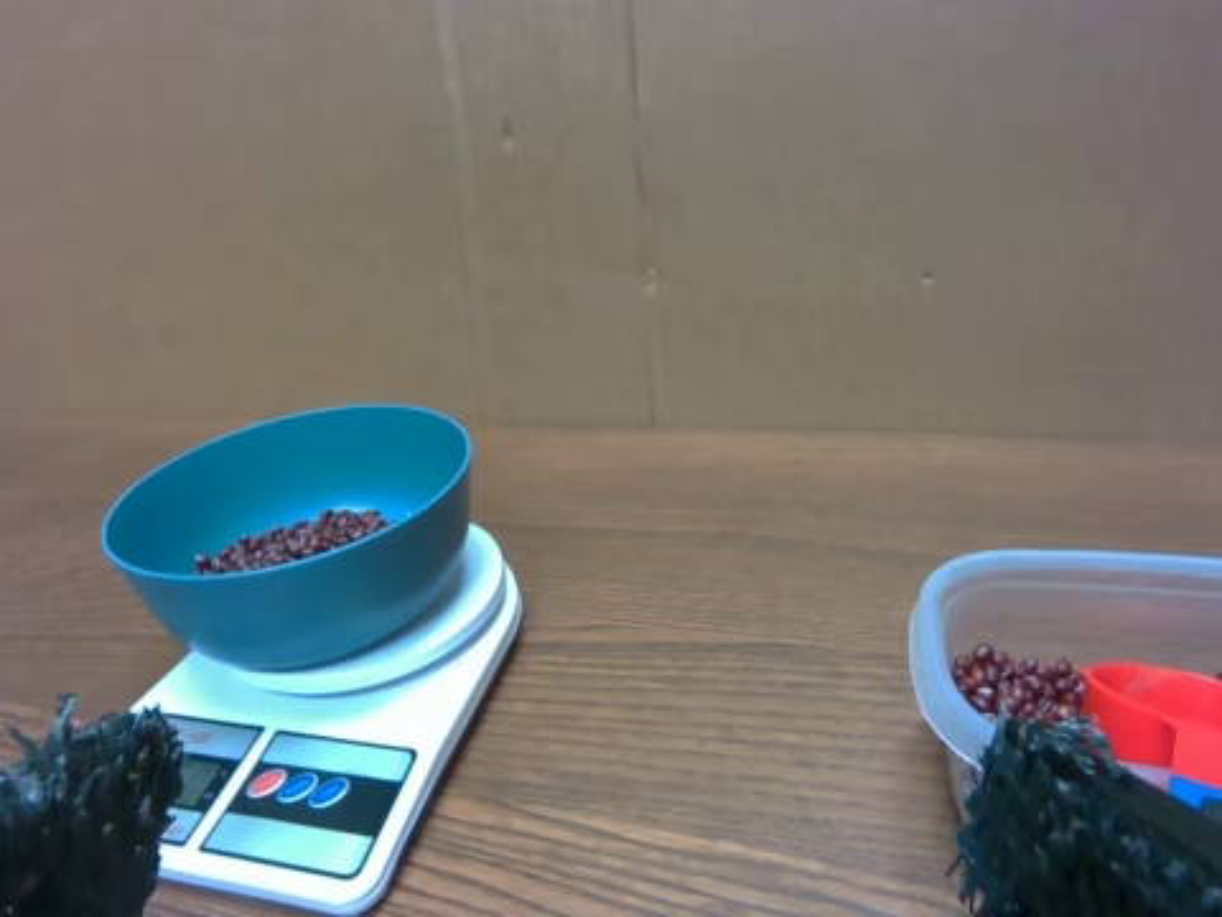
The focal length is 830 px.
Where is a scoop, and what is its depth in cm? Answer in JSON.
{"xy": [1187, 724], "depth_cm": 24.2}
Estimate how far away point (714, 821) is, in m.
0.309
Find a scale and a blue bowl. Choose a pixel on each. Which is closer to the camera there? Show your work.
Scale: pixel (322, 747), depth ~ 33.6 cm
Blue bowl: pixel (367, 457), depth ~ 47.0 cm
Depths: 33.6 < 47.0
Closer: scale
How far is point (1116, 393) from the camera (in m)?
0.542
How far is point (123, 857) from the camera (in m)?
0.084
